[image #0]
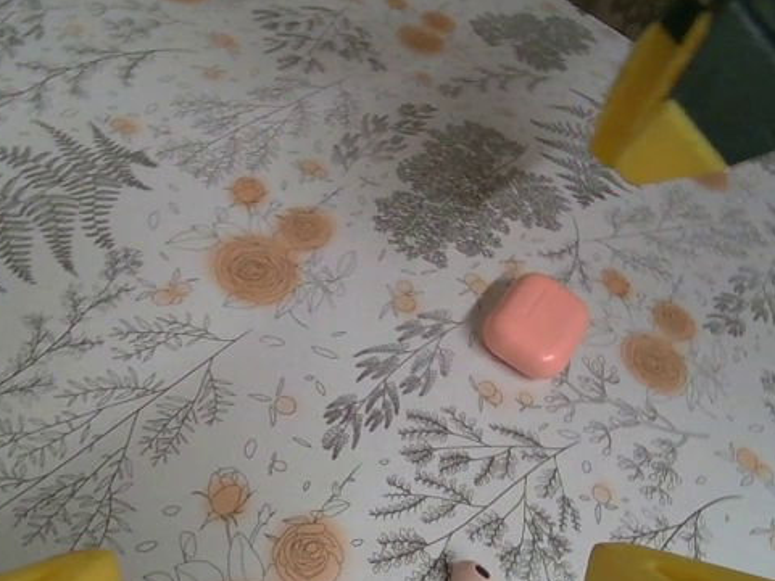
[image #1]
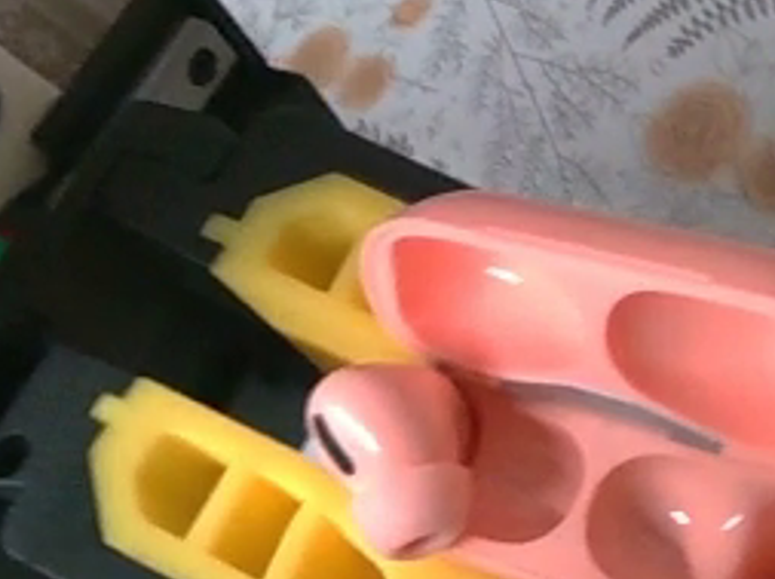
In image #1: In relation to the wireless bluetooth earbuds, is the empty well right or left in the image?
right
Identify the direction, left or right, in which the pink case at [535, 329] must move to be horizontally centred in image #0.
left
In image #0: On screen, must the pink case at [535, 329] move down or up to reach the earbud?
down
